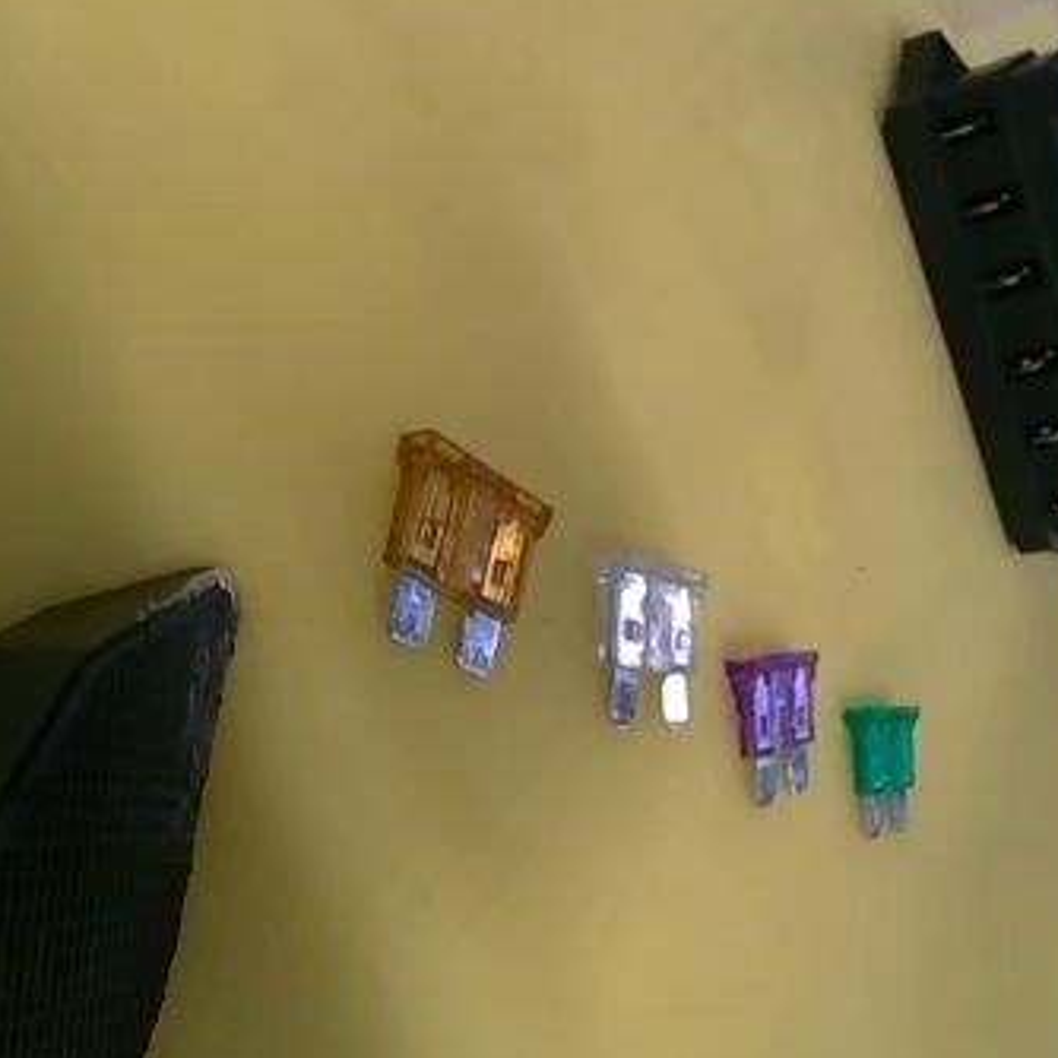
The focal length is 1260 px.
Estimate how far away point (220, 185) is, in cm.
10.4
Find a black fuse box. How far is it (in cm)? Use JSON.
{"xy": [1002, 159], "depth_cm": 23.1}
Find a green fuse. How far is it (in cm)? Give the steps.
Location: (882, 730)
Opposite edges: (882, 707), (882, 834)
Size in the image = 834 - 707 = 127 px
Physical size ~ 1.8 cm
Distance = focal length * physical size / size in the image = 1260 * 1.8 / 127 = 17.9 cm
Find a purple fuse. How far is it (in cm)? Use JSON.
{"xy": [777, 682], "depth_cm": 15.7}
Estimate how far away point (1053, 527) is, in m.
0.25
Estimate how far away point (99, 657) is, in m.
0.07
